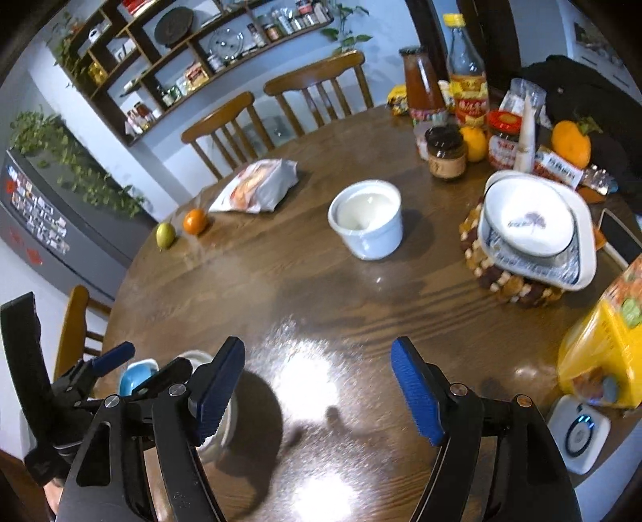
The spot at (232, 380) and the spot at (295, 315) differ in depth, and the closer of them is the spot at (232, 380).
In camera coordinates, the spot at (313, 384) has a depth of 25.1cm.
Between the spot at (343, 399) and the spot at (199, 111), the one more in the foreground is the spot at (343, 399).
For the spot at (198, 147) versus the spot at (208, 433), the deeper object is the spot at (198, 147).
